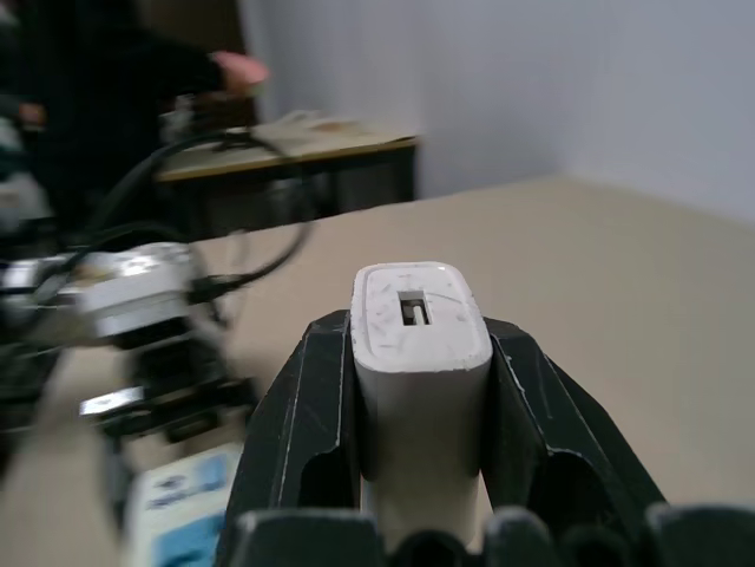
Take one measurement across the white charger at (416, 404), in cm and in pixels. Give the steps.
Real size ~ 1.8 cm
Edges: (366, 408), (483, 400)
Apparent size = sqrt((483 - 366)**2 + (408 - 400)**2) = 117 px
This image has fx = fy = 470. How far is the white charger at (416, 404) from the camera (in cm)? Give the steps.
Depth = focal length * real size / apparent size = 470 * 1.8 / 117 = 7.2 cm
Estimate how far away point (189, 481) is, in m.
0.229
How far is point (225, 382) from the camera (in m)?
0.274
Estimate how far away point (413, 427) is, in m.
0.073
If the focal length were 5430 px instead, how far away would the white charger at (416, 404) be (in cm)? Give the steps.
Depth = focal length * real size / apparent size = 5430 * 1.8 / 117 = 83.5 cm
